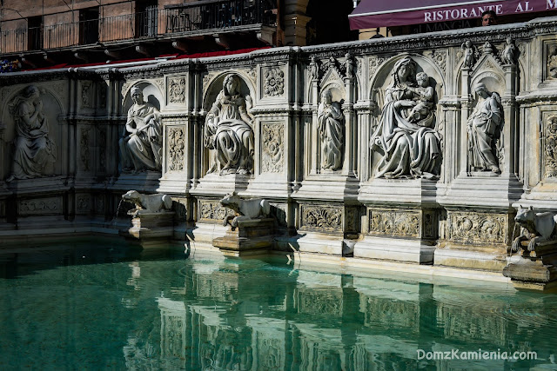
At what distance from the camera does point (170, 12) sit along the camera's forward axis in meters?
29.0

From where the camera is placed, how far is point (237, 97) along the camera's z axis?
14234 millimetres

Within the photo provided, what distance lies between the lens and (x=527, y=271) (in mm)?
9789

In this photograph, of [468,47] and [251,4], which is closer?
[468,47]

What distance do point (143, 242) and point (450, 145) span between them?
18.9ft

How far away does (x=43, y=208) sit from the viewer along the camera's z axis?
15.7 metres

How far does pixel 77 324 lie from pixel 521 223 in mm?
5378

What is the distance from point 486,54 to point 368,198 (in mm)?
2740

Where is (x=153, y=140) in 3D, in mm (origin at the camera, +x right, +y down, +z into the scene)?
(-2397, -868, 15492)

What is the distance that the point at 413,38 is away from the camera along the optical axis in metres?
12.0

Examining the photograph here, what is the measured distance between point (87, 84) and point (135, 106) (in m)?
1.39

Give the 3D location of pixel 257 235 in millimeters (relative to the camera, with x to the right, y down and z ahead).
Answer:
(-346, 806, 13117)

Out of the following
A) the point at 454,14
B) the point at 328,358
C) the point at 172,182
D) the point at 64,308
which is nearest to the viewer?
the point at 328,358

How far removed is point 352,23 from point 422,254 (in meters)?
9.24

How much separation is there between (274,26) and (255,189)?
13750mm

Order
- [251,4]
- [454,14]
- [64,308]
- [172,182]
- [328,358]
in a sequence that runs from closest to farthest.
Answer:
[328,358], [64,308], [172,182], [454,14], [251,4]

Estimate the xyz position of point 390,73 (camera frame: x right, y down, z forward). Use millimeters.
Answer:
(1722, -1729, 12430)

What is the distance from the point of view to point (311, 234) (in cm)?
1302

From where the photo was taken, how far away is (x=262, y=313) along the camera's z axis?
925 cm

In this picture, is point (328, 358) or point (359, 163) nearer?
point (328, 358)

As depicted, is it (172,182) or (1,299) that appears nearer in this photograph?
(1,299)

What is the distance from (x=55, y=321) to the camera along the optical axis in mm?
8797

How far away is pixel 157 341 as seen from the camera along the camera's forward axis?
801 centimetres
